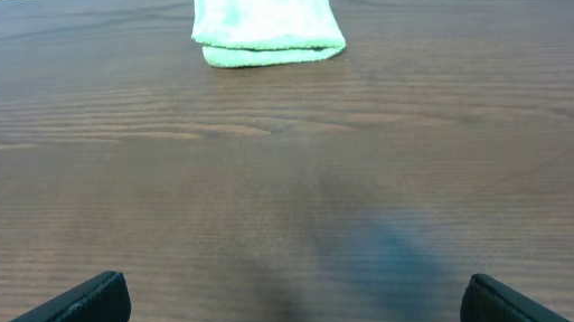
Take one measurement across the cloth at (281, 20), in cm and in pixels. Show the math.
True size ~ 14.6 cm
Endpoints: (194, 27), (333, 17)
Size in pixels = sqrt((333 - 194)**2 + (27 - 17)**2) = 139 px
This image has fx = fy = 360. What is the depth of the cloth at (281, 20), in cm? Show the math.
Distance from the camera = focal length * true size / size in pixels = 360 * 14.6 / 139 = 37.8 cm
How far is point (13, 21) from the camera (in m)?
0.527
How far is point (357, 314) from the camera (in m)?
0.209
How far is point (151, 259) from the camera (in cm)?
24.5
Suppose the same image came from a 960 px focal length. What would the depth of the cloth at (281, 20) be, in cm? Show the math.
Distance from the camera = focal length * true size / size in pixels = 960 * 14.6 / 139 = 100.8 cm
